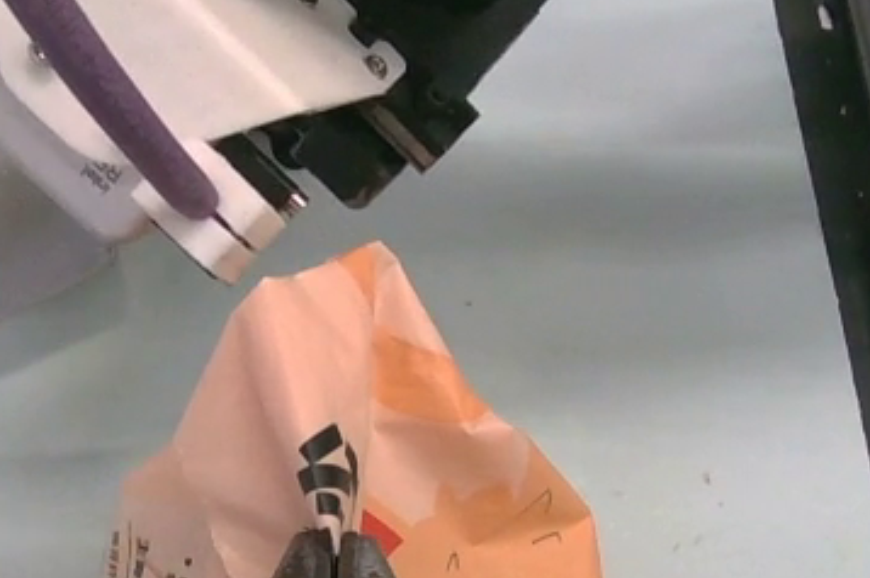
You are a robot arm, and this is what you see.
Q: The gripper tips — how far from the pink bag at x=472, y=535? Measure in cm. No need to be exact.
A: 7 centimeters
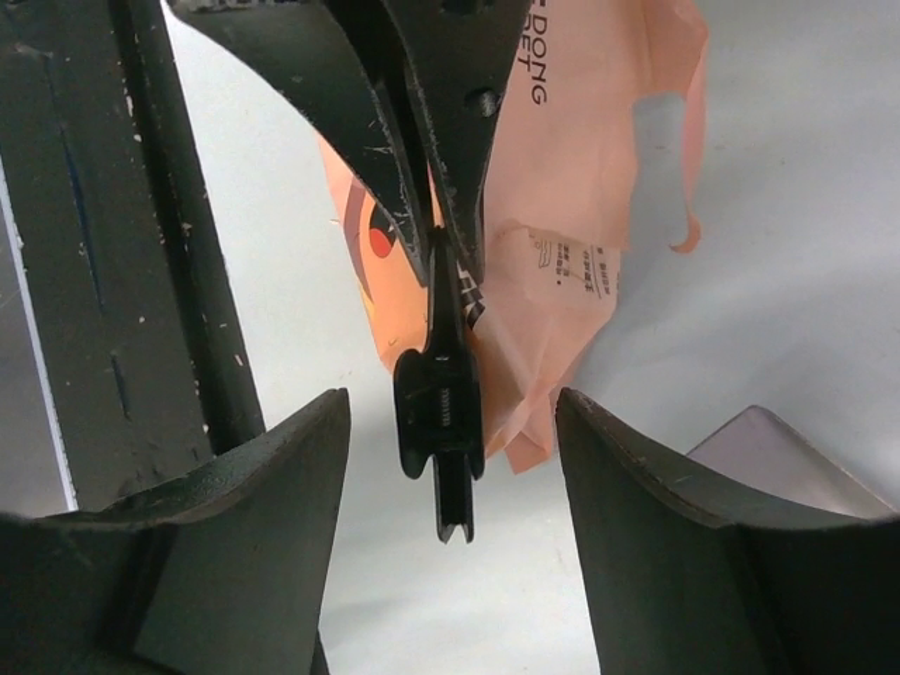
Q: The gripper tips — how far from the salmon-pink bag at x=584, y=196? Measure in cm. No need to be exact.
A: 12 centimeters
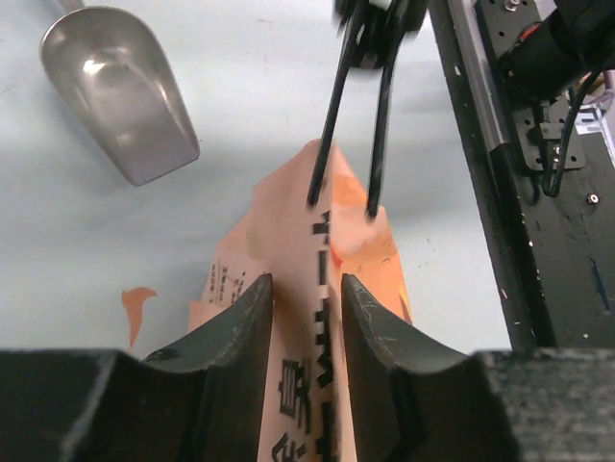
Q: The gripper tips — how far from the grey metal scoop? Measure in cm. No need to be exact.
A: 25 centimeters
